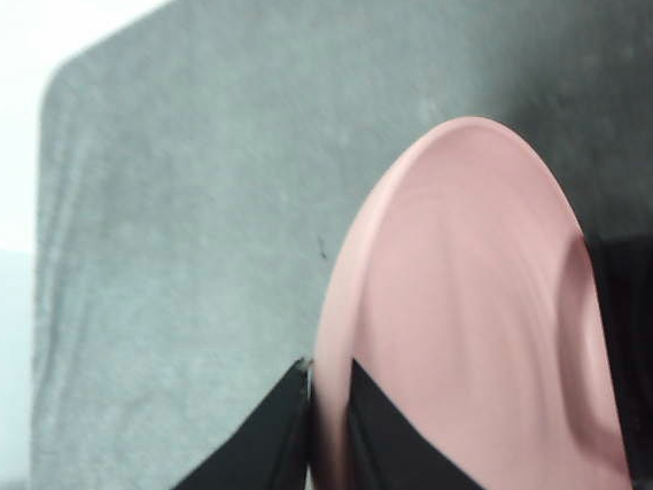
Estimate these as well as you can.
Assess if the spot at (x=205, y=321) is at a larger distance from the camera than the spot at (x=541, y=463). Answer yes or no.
Yes.
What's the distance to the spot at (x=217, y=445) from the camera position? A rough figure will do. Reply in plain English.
Looks like 41 centimeters.
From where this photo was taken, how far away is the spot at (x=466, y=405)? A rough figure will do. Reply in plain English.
It's 20 centimeters away.
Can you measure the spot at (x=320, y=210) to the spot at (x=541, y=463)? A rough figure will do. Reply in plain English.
Close to 23 centimeters.
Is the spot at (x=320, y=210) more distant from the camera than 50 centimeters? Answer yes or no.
No.
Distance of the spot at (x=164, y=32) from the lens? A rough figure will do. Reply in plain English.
Depth: 54 centimeters.
